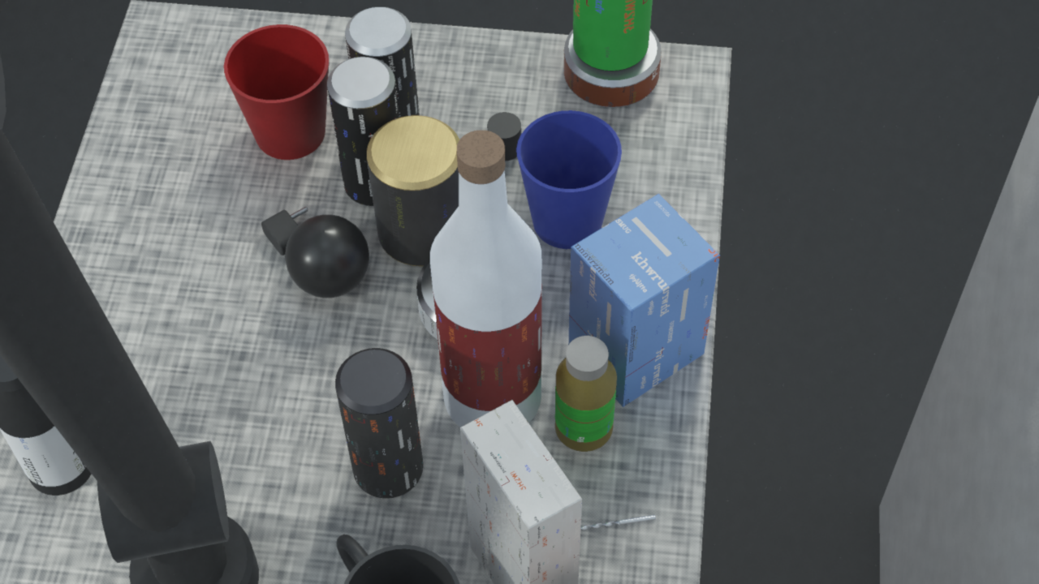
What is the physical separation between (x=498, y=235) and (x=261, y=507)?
0.304 metres

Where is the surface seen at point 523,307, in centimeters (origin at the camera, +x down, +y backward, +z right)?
(1.1, -109.6, 0.3)

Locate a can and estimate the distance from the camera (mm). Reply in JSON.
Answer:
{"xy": [413, 184], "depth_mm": 1226}

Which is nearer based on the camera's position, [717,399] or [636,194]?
[636,194]

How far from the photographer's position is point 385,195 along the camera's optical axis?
4.081 feet

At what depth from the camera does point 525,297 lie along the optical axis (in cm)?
108.7

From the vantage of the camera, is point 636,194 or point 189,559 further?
point 636,194

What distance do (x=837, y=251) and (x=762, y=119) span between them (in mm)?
271

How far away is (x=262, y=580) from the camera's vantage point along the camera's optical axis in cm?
116.2

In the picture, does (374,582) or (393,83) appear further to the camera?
(393,83)

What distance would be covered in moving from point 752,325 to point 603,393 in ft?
3.929

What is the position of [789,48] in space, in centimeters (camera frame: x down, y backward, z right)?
(-39.8, -262.3, 44.0)

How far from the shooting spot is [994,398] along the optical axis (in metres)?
1.533

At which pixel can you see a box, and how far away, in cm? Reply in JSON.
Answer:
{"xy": [644, 294], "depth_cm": 113.4}

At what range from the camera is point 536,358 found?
46.14 inches

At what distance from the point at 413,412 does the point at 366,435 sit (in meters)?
0.037

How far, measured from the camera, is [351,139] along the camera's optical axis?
127.6 cm

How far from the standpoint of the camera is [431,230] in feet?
4.177

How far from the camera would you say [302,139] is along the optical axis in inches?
53.44
